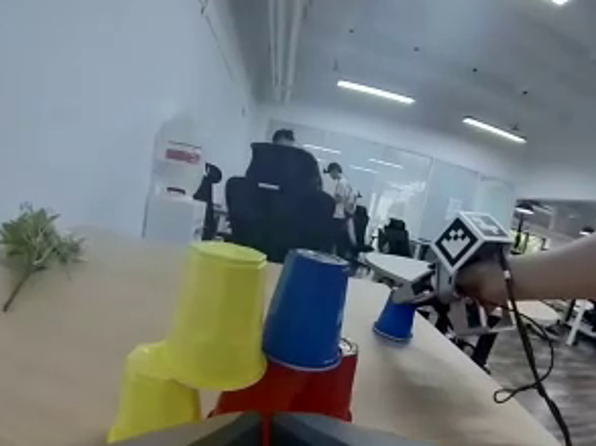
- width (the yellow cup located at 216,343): 4.9 cm.
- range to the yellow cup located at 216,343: 16.5 cm.
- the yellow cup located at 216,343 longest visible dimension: 8.2 cm.
